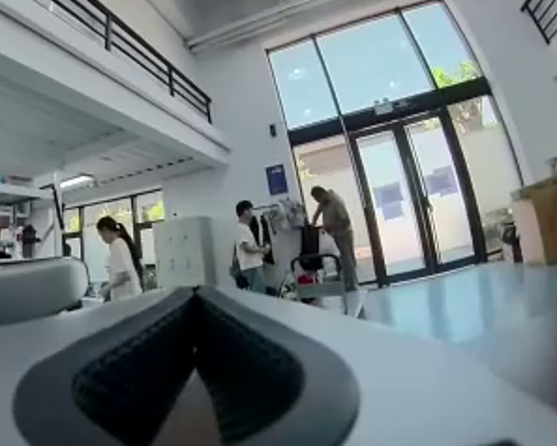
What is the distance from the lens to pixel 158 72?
3393mm

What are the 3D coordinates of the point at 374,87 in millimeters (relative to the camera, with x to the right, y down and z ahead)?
(1786, -2272, 4687)

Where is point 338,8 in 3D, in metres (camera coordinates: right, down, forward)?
(1.348, -3.816, 4.389)

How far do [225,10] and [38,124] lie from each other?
4.32 m

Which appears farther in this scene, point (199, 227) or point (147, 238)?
point (147, 238)

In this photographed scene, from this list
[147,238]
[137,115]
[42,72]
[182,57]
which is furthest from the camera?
[147,238]

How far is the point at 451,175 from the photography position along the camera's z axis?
14.911 feet

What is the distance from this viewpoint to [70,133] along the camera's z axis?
8.928ft

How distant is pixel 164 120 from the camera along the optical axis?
2812mm

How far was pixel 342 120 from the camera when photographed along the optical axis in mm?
4727

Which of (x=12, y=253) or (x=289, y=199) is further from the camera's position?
(x=289, y=199)

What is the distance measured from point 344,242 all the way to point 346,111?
2.24 m

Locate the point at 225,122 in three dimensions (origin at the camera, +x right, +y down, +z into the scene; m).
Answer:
(-0.903, -1.793, 4.839)

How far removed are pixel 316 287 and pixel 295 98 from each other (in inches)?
132.71

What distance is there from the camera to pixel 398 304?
3.67 m

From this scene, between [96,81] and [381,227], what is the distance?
447.4cm

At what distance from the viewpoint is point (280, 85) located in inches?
194.34

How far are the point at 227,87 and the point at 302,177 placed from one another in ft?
7.18

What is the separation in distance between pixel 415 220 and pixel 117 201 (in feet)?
18.82

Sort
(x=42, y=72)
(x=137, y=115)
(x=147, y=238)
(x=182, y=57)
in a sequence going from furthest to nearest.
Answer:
1. (x=147, y=238)
2. (x=182, y=57)
3. (x=137, y=115)
4. (x=42, y=72)

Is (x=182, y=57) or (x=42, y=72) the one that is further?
(x=182, y=57)

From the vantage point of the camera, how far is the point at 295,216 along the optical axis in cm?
435.0

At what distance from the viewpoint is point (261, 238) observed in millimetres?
4382
